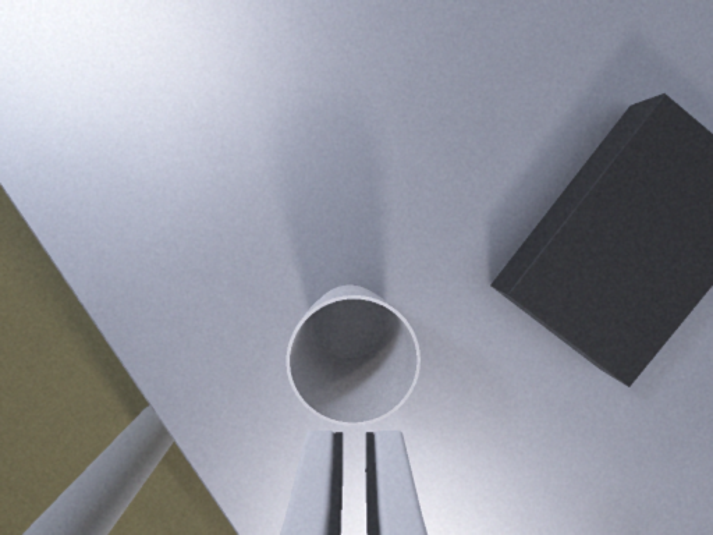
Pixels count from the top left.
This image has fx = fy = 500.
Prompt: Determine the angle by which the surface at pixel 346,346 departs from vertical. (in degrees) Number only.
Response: 90

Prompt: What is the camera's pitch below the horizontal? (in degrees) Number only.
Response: 83

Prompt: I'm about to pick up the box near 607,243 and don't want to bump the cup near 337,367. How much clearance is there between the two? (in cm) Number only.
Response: 5.9

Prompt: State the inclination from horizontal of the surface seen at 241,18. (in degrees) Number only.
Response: 0

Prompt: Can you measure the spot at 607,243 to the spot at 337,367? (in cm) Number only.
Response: 15.6

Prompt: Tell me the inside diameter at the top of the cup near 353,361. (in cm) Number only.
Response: 5.4

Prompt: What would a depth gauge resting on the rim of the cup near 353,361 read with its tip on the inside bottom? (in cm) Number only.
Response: 7.3

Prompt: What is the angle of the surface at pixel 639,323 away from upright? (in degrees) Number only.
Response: 90

